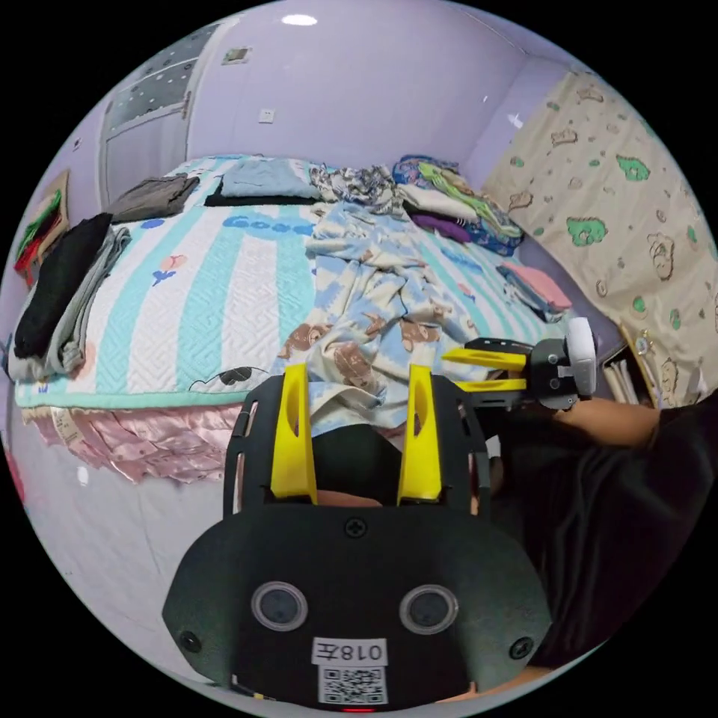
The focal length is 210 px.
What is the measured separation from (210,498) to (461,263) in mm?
1412

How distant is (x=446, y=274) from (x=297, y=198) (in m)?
0.593

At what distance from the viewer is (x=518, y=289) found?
2.845ft

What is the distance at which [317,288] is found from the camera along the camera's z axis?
0.370 m

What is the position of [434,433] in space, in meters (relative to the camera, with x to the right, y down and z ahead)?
(0.029, 0.027, 0.079)

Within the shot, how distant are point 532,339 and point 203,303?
978 mm

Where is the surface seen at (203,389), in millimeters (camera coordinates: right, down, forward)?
(-223, 34, 245)

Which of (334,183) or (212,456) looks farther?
(334,183)

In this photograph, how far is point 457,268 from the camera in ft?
2.295

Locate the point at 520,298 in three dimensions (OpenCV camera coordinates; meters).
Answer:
(0.804, -0.333, 0.850)

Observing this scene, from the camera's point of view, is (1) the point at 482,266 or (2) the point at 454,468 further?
(1) the point at 482,266

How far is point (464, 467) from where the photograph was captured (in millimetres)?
66

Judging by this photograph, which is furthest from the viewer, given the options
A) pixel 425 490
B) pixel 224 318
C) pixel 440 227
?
pixel 440 227

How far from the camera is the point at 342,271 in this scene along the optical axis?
1.385 ft

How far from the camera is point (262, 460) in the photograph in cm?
6.9

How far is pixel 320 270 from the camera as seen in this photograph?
15.75 inches

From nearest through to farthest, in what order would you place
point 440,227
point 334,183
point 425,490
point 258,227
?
point 425,490 < point 258,227 < point 334,183 < point 440,227

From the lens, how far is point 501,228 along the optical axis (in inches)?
40.86

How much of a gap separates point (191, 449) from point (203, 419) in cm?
16.3

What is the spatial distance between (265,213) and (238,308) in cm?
45.9

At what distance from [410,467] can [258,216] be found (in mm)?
724

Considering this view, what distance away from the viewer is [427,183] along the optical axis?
116.2 centimetres
